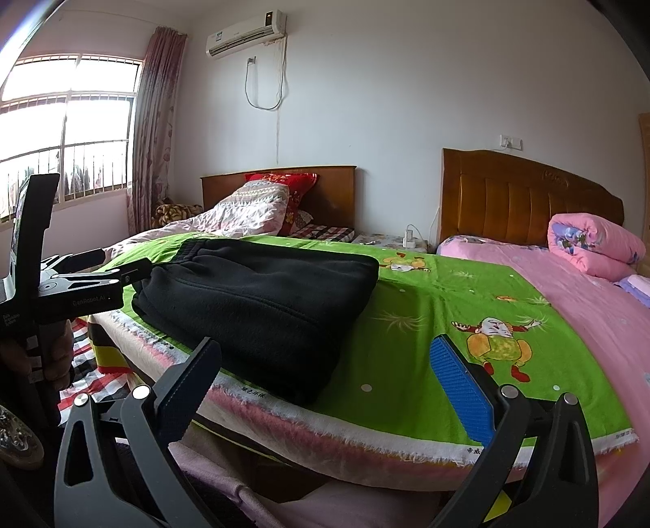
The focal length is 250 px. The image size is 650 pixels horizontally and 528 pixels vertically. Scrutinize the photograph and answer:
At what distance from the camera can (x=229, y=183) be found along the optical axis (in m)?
2.005

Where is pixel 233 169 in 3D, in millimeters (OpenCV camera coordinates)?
(-798, -871, 1988)

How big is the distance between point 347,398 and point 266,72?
2317 mm

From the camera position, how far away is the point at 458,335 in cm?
28.9

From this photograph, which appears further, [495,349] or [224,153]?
[224,153]

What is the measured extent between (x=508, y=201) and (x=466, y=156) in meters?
0.390

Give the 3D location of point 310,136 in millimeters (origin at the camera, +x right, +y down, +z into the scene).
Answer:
(-109, -985, 1703)

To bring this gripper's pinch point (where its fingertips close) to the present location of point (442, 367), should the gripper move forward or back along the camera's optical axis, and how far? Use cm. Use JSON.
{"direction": "back", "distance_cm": 2.8}

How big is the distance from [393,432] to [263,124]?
2.150 metres

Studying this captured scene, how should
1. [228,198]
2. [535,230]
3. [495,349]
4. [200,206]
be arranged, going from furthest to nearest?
[200,206], [228,198], [535,230], [495,349]

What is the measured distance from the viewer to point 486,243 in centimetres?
117.3

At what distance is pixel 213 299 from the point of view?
22.7cm

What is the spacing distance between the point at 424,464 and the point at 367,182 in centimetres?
172.8

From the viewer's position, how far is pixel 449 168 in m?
1.371

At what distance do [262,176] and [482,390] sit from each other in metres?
1.935

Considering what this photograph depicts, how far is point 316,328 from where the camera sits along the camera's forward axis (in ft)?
0.694

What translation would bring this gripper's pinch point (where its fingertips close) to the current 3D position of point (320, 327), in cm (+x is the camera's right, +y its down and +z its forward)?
(-0.5, 1.4, 8.6)

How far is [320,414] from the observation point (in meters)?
0.184

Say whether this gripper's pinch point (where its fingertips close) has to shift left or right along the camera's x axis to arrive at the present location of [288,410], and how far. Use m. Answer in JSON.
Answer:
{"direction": "left", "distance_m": 0.032}

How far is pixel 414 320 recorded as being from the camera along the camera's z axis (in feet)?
1.072

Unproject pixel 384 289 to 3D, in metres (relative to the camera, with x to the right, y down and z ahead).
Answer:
(0.100, 0.034, 0.421)

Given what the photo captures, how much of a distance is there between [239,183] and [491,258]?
1.902 m

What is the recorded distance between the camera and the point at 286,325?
0.206 metres

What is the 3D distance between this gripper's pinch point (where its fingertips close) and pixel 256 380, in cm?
10.9

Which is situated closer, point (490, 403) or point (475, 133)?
point (490, 403)

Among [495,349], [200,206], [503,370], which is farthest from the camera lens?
[200,206]

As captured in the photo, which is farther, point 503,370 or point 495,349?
point 495,349
